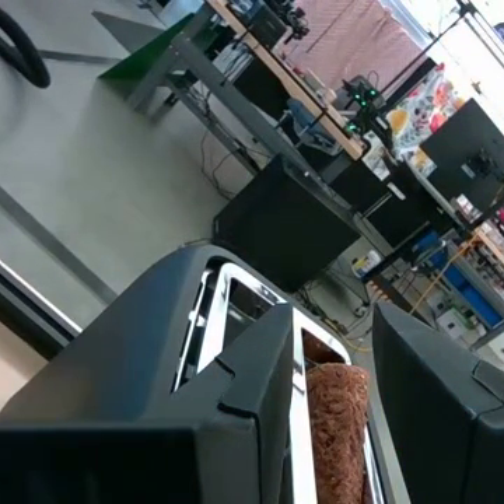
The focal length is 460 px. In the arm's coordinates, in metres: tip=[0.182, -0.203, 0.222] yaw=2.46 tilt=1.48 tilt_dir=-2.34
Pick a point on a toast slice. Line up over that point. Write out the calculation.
Toast slice: at (332, 419)
Going straight down, the gripper lands: below the image
Error right in the image ≈ 0.063 m
Error up in the image ≈ 0.054 m
Image right, in the arm's axes = (cos(yaw), sin(yaw)) = (cos(2.46), sin(2.46)) = (-0.777, 0.630)
Image up, in the arm's axes = (-sin(yaw), cos(yaw)) = (-0.630, -0.777)
Move = error right × image right + error up × image up = 0.063 × (-0.777, 0.630) + 0.054 × (-0.630, -0.777) = (-0.083, -0.002) m
Target = tip + move = (0.182, -0.203) + (-0.083, -0.002) = (0.099, -0.205) m
Distance to move = √((-0.083)² + (-0.002)²) = 0.083 m
Lined up already (within 0.02 m)? 0.083 ≥ 0.02, so no
